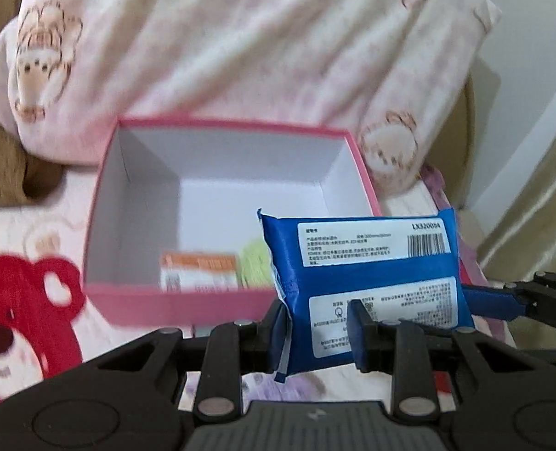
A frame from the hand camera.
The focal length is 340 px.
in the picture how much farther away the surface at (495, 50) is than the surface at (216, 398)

499 millimeters

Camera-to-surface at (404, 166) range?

479 millimeters

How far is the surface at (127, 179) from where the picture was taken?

428 millimeters

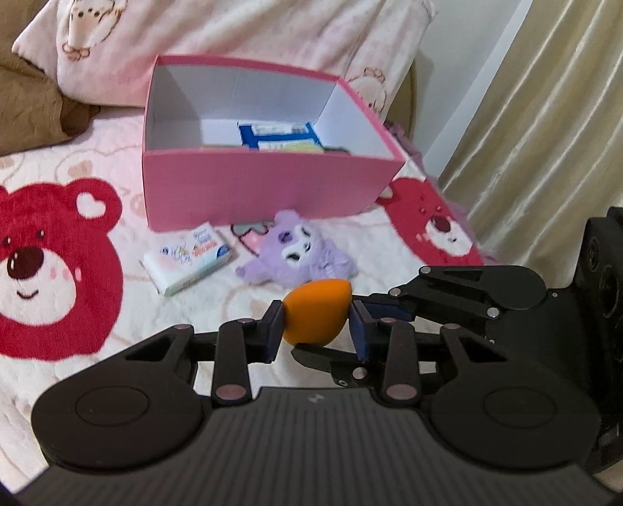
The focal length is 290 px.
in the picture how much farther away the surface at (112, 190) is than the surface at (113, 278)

49 millimeters

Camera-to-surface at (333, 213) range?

376 millimeters

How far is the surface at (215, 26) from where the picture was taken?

306 millimeters

